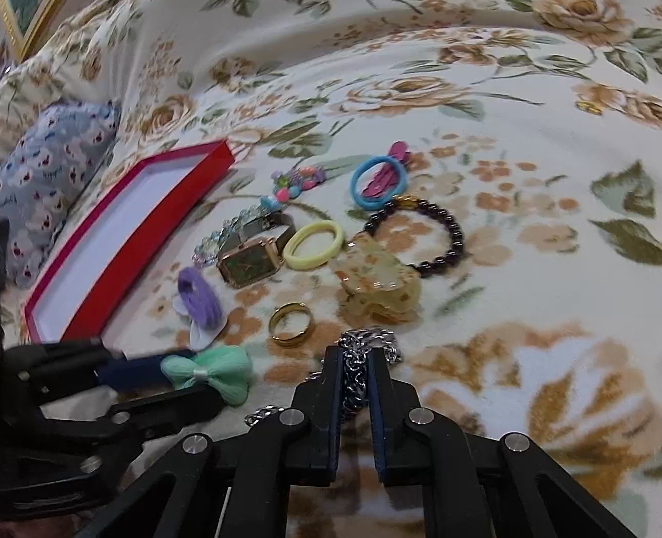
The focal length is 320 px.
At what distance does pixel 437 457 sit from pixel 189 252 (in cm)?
23.9

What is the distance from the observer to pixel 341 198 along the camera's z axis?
0.729ft

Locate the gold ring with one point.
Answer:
(292, 324)

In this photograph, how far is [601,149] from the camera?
162mm

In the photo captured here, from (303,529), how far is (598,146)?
301 millimetres

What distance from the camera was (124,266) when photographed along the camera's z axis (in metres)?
0.23

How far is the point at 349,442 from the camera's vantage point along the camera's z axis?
0.10 m

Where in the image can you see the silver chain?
(371, 343)

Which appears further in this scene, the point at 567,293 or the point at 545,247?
the point at 545,247

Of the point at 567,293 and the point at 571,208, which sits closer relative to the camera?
the point at 567,293

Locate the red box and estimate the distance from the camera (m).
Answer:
[130, 241], 0.231 m

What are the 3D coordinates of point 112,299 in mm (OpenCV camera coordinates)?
(-186, 25, 221)

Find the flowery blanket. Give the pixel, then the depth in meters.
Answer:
[499, 138], 0.206 meters

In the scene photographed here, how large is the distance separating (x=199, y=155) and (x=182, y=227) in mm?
118

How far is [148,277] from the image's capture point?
0.806 ft

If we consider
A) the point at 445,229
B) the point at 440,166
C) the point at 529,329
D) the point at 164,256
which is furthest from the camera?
the point at 164,256

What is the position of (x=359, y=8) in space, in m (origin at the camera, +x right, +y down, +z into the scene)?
(0.041, -0.459, 0.413)

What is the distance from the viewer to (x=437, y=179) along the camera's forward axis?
0.20 meters

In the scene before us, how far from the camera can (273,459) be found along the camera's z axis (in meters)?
0.06

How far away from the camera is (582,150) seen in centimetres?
16.9

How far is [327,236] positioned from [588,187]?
17.6cm
